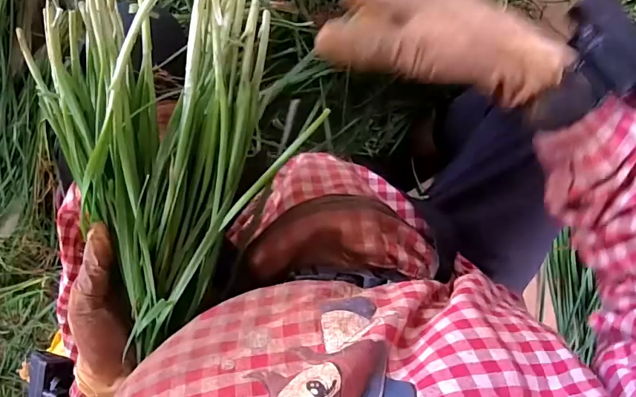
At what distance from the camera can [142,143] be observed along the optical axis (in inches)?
10.82

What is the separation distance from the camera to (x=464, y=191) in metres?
0.400

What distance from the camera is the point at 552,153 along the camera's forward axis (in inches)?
9.67

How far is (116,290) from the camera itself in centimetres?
27.8

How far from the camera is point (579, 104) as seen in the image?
0.213m

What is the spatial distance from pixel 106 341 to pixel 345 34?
0.795 feet

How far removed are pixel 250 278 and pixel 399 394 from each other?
0.150m

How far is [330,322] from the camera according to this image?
0.226m

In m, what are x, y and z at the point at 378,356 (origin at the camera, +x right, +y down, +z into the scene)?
(0.029, 0.073, 0.204)

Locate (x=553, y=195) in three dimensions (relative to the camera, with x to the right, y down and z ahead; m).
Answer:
(0.148, -0.005, 0.263)

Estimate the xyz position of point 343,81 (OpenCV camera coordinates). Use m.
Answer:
(0.030, -0.135, 0.516)

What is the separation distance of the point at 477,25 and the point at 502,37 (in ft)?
0.050

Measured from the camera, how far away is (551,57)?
0.210 m

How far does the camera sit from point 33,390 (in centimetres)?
28.2

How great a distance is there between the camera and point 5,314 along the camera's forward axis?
2.127 ft
